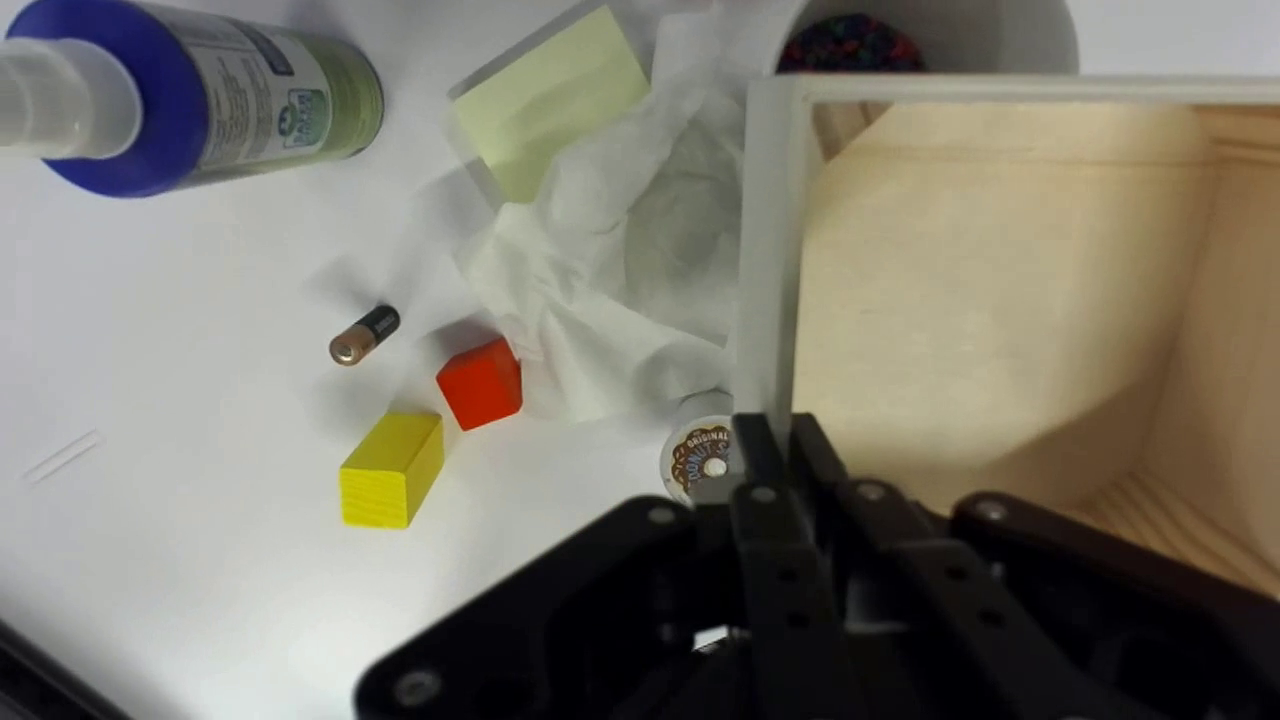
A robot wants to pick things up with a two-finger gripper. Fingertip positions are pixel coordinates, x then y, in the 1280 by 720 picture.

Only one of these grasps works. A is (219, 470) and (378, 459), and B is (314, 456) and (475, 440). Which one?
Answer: B

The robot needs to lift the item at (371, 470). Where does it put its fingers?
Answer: [[318, 429], [476, 486]]

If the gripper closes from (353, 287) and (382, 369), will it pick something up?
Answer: Yes

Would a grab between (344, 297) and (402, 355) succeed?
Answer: Yes

